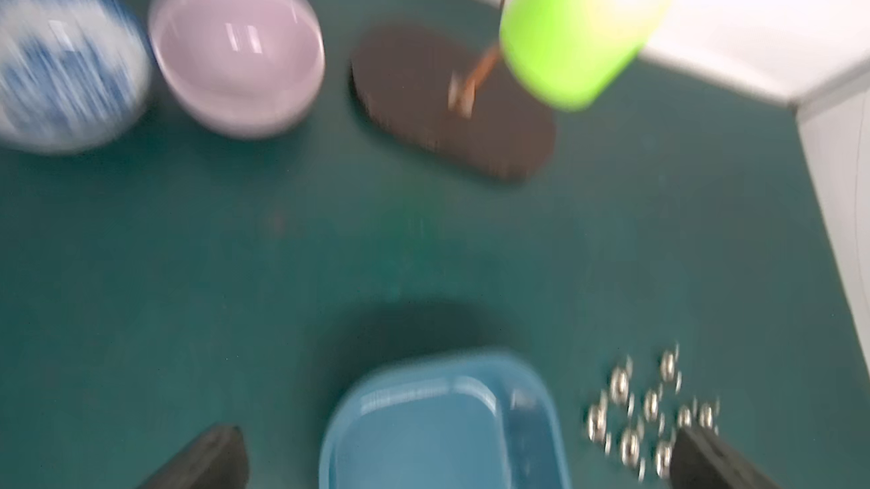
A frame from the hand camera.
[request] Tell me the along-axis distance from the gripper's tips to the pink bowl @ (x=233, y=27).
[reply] about 0.309 meters
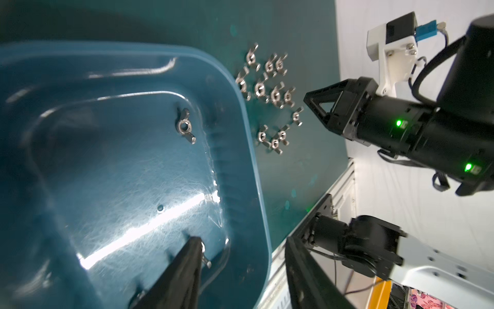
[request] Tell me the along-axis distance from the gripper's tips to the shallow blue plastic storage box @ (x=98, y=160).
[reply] about 0.059 meters
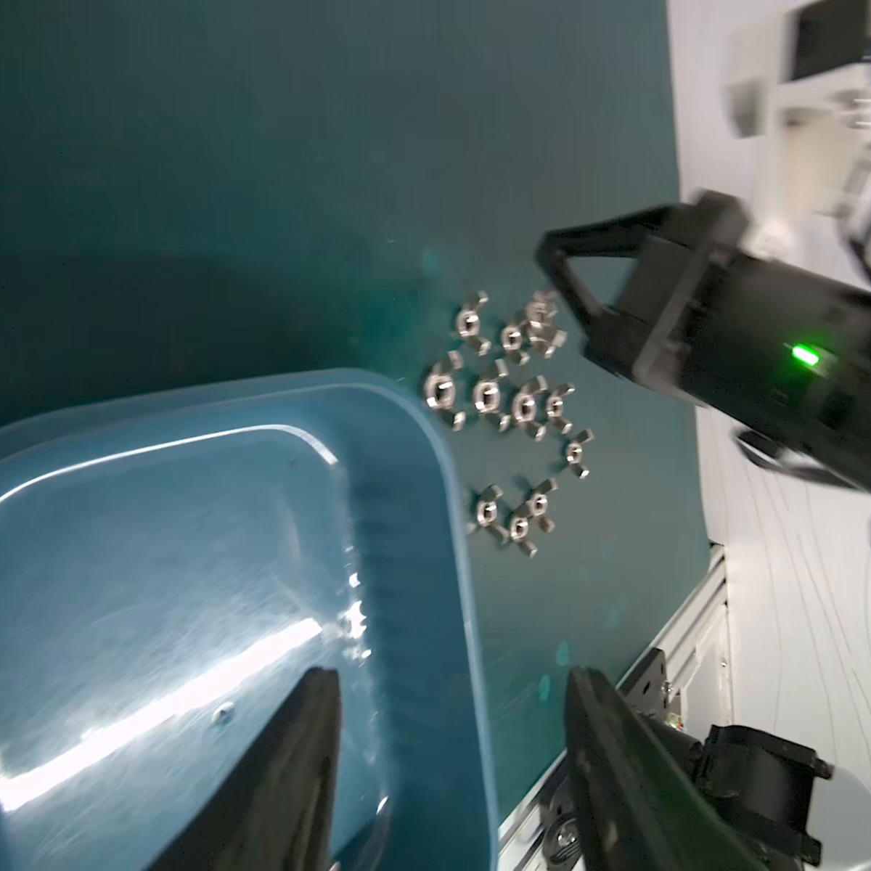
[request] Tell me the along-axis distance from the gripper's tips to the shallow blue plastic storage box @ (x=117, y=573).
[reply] about 0.065 meters
